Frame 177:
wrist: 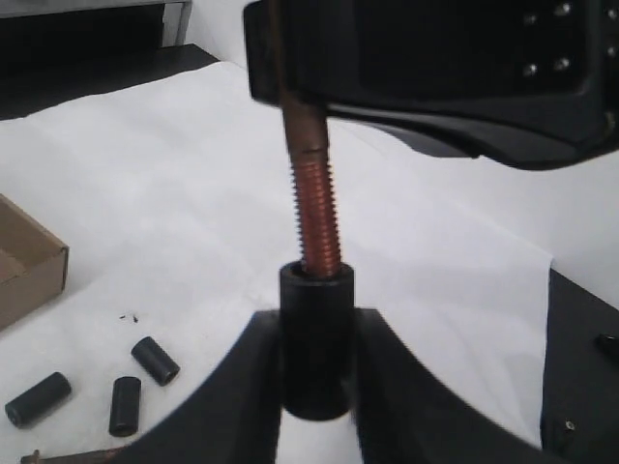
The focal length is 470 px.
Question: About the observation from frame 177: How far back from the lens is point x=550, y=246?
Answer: 66.8 centimeters.

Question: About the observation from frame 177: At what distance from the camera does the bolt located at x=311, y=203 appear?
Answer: 10.3 centimeters.

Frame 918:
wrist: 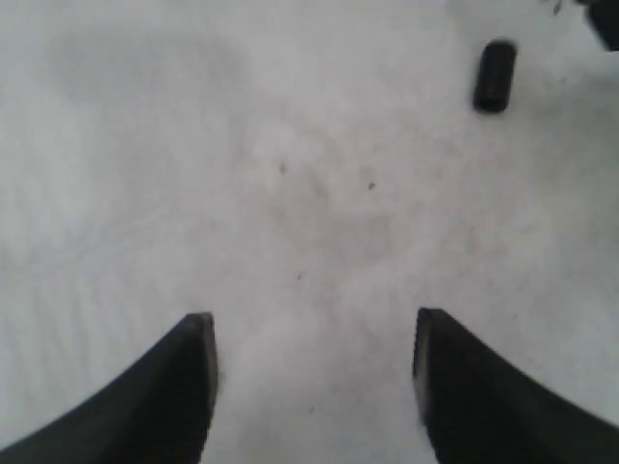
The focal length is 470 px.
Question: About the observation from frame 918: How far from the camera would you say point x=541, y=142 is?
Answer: 30.3 centimeters.

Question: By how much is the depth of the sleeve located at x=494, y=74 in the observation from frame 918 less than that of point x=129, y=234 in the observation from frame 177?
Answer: 15.6 centimeters.

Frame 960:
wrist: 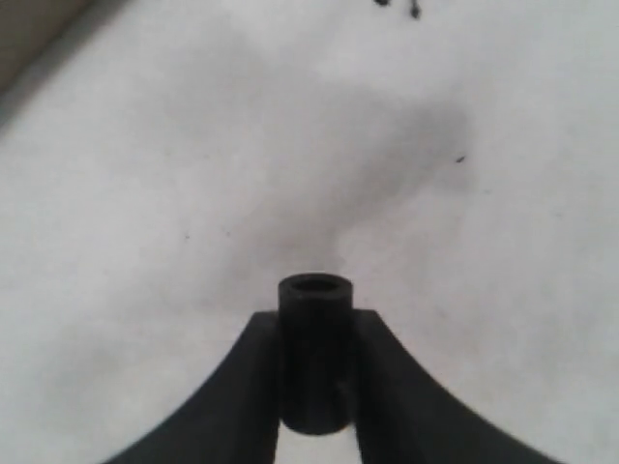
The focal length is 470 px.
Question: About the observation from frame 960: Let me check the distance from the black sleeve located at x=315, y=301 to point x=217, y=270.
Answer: 4.6 centimeters.

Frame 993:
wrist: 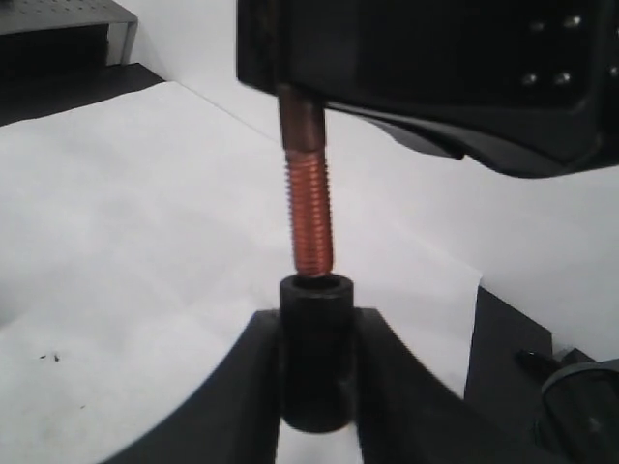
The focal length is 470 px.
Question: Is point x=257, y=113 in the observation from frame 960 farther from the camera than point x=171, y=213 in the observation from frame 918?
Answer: No.

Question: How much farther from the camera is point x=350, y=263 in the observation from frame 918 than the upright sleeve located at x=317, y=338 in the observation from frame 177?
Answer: 14.4 centimeters.

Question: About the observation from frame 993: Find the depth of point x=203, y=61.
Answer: 74.0 centimeters.

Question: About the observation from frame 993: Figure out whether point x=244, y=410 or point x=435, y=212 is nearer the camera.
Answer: Point x=244, y=410.

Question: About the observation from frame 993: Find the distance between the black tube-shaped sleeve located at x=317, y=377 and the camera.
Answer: 10.6 centimeters.

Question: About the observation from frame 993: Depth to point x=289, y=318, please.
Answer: 10.8 centimeters.

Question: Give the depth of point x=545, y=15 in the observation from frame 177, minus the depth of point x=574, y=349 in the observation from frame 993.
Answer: -58.9 centimeters.

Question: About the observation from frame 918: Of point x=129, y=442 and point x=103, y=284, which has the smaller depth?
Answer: Point x=129, y=442.

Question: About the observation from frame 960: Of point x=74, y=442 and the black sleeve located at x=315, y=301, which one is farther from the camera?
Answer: Point x=74, y=442.

